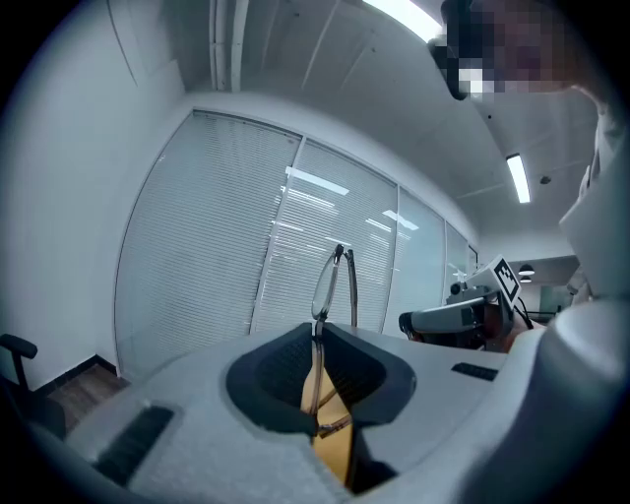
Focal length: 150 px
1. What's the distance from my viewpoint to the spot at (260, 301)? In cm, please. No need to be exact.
89 cm
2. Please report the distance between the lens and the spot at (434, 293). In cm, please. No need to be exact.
149 cm
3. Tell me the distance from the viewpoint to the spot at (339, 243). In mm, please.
1110 mm
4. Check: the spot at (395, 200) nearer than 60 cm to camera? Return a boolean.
false
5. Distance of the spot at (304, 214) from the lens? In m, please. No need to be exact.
1.05 m
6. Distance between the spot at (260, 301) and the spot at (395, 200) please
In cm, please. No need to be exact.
153 cm
